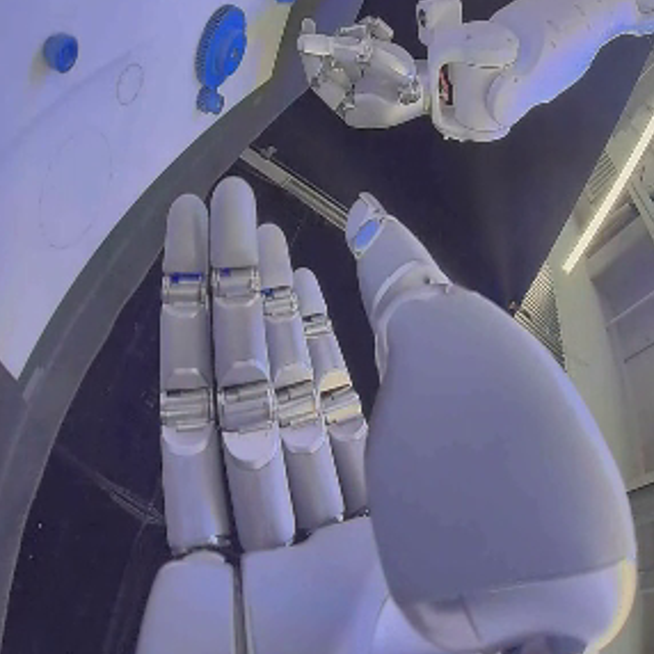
Q1. Can you tell me whether point column 634, row 456 or point column 490, row 168 is closer to the camera? Reply in plain English.
A1. Looking at point column 634, row 456 and point column 490, row 168, the camera sits closer to point column 490, row 168.

Q2. What depth does the camera see point column 645, row 323 at? Reply in plain English.
A2. Point column 645, row 323 appears at a camera distance of 1761 mm.

Q3. Can you tell how far point column 504, row 218 is from the camera? Reply in plain English.
A3. The distance between the lens and point column 504, row 218 is 1142 mm.

Q4. From where this photo was taken, how far away is point column 284, row 99? Reply in plain English.
A4. Relative to the camera, point column 284, row 99 sits at a depth of 497 mm.

